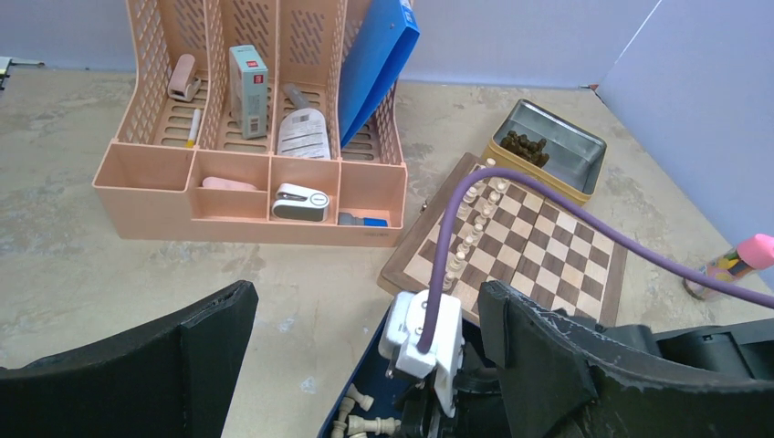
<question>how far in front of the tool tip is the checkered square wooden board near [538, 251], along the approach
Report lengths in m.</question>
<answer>The checkered square wooden board near [538, 251]: 0.255 meters.</answer>
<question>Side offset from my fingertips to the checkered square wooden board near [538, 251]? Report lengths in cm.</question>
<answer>21.0 centimeters right.</answer>
